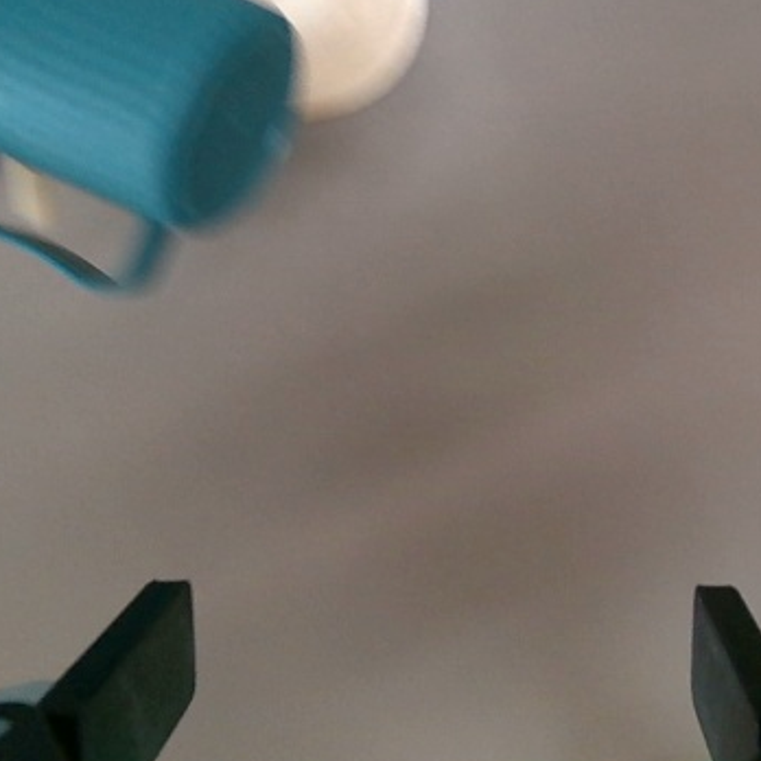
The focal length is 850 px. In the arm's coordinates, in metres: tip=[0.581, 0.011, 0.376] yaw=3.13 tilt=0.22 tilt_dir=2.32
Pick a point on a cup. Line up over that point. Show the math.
Cup: pixel (82, 82)
Spot straight below the gripper: (390, 232)
Offset right in the picture ~ -0.088 m
Offset up in the picture ~ 0.099 m
Picture right, in the arm's axes = (cos(yaw), sin(yaw)) = (cos(3.13), sin(3.13)) = (-1.000, 0.012)
Picture up, in the arm's axes = (-sin(yaw), cos(yaw)) = (-0.012, -1.000)
Move = offset right * picture right + offset up * picture up = -0.088 * (-1.000, 0.012) + 0.099 * (-0.012, -1.000) = (0.087, -0.100) m
New position = tip + move = (0.581, 0.011) + (0.087, -0.100) = (0.668, -0.089) m
Distance to move = sqrt(0.087**2 + (-0.100)**2) = 0.133 m
Lined up before the move (within 0.02 m)? 0.133 >= 0.02, so no
